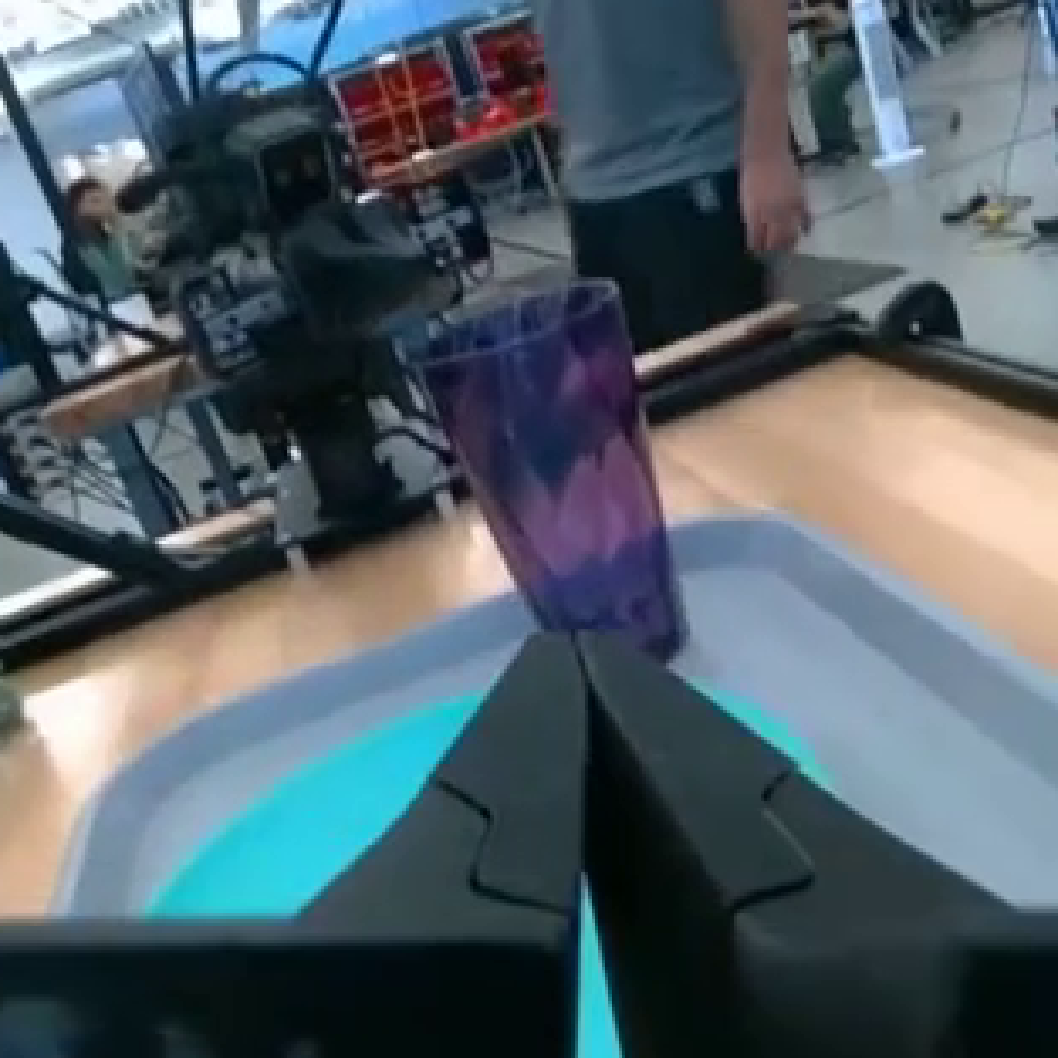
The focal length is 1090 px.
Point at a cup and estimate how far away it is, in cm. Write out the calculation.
Pixel: (525, 366)
Edges: (480, 505), (651, 462)
Size in pixels = √((651 − 480)² + (505 − 462)²) = 176 px
True size ≈ 7.2 cm
Distance = focal length × true size / size in pixels = 1090 × 7.2 / 176 = 44.6 cm
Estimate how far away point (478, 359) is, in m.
0.41
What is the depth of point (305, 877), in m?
0.40
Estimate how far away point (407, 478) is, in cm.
75.3
